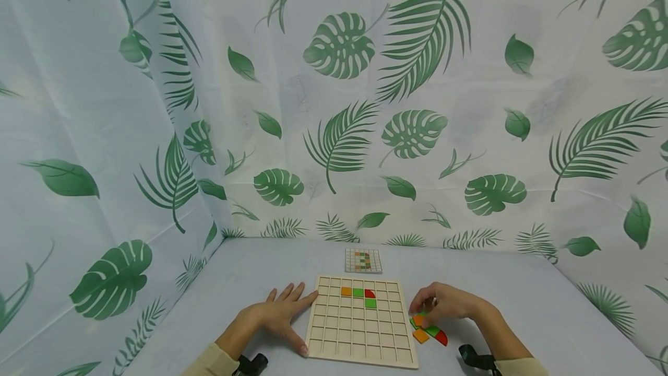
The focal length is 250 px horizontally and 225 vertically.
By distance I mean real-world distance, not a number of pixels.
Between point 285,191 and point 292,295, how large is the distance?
30.7cm

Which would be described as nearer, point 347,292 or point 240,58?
point 240,58

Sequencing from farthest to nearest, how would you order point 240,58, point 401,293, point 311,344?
point 401,293
point 240,58
point 311,344

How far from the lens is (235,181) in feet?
2.373

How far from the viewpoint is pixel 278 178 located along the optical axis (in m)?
0.715

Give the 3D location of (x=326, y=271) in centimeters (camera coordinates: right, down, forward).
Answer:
(0.8, 25.9, 71.1)

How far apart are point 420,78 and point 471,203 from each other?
39.3 cm

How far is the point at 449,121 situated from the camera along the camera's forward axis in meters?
0.587

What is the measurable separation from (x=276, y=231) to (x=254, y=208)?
12.0 cm

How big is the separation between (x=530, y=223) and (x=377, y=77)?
0.623 meters

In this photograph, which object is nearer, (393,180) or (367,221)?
(393,180)

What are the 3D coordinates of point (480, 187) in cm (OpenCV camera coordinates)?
(41.3, -0.3, 66.3)

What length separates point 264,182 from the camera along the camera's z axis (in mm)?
723

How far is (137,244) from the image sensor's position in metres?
0.447

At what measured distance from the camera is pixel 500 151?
23.81 inches

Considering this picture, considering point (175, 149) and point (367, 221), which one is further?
point (367, 221)

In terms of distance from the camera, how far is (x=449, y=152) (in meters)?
0.622

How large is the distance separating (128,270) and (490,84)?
0.800 m

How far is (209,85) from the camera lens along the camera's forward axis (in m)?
0.573

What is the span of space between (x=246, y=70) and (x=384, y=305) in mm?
697

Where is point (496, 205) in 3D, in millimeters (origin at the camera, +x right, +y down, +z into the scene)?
(471, 52, 688)

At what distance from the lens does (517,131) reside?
0.576m

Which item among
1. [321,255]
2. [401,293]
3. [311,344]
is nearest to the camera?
[311,344]
